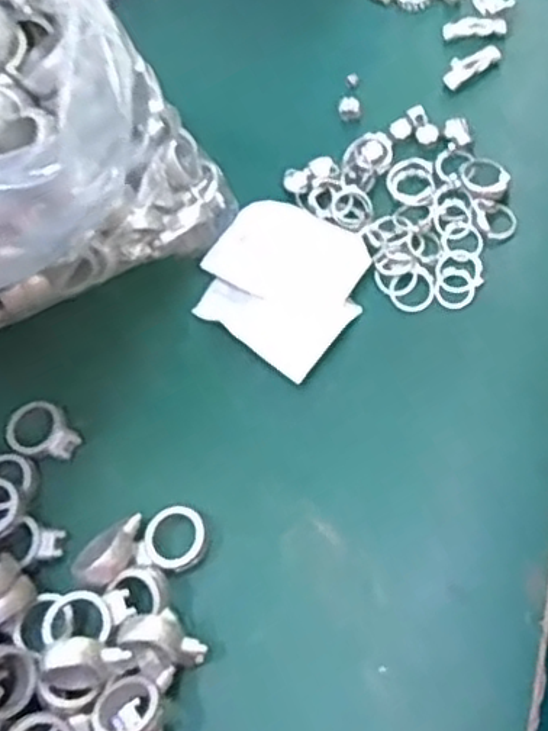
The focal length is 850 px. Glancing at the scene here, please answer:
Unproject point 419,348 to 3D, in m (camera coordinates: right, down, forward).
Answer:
(0.070, -0.008, 0.401)

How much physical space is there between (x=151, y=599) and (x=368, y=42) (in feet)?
1.035

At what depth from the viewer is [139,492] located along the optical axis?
41.0cm

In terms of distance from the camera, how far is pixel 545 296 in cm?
39.0

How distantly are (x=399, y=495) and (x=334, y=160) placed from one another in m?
0.181

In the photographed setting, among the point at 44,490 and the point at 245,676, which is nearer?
the point at 245,676

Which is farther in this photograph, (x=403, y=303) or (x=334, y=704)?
(x=403, y=303)

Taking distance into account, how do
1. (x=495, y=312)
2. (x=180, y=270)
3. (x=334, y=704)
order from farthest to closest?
1. (x=180, y=270)
2. (x=495, y=312)
3. (x=334, y=704)

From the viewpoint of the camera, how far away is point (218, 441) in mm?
408

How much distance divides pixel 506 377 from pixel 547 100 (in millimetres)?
160

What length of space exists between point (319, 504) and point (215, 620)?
0.210ft

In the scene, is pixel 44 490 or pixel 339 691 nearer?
pixel 339 691

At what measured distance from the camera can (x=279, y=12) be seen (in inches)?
19.34

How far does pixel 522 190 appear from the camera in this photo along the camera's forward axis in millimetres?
412

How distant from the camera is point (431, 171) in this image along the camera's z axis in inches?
16.87

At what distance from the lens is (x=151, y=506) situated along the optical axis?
40.4cm

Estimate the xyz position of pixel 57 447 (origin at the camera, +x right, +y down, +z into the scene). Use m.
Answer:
(-0.098, 0.036, 0.417)

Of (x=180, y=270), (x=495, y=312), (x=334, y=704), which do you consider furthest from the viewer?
(x=180, y=270)

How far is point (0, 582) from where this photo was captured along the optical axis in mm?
380

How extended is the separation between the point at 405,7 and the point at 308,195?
142 millimetres

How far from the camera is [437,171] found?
1.402ft

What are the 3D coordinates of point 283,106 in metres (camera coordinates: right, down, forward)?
(0.005, -0.145, 0.463)

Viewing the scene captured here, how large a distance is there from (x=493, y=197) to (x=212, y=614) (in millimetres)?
234
